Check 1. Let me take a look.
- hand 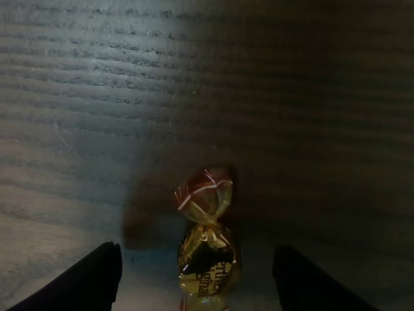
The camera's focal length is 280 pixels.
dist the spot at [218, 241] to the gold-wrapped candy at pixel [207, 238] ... 4 mm
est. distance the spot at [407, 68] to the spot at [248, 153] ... 49 mm
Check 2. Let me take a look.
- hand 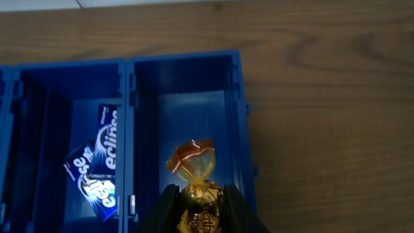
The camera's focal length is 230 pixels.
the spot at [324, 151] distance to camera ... 260 mm
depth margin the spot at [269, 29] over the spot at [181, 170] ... 210 mm
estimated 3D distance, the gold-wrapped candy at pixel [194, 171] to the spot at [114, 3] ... 294 mm
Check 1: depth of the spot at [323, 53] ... 79 mm
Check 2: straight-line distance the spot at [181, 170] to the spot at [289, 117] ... 211 mm
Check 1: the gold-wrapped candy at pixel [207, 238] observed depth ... 88 mm
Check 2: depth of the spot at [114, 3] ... 298 mm
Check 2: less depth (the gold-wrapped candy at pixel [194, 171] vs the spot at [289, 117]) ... The gold-wrapped candy at pixel [194, 171]
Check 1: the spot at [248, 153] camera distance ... 89 mm
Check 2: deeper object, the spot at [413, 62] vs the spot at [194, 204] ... The spot at [413, 62]
